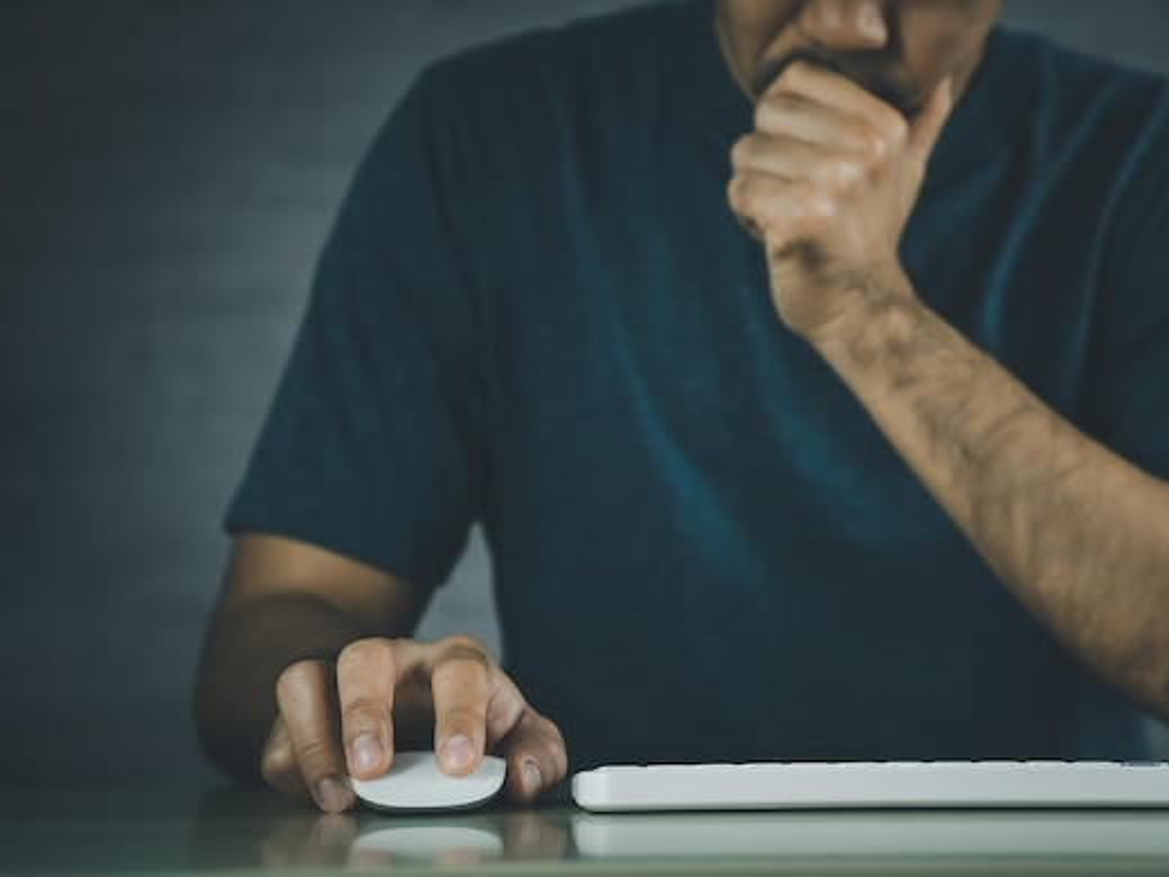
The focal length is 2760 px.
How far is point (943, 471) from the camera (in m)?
1.64
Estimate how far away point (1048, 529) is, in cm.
162.0
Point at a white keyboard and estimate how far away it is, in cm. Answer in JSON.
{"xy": [943, 788], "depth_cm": 101.7}
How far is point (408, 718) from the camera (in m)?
1.24
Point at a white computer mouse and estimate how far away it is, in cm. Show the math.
Location: (430, 783)
Opposite edges: (354, 788), (502, 781)
Apparent span = √((502 - 354)² + (788 - 781)²) = 148 px
Physical span ≈ 5.9 cm
Distance from the camera = focal length × physical span / apparent span = 2760 × 5.9 / 148 = 110.0 cm
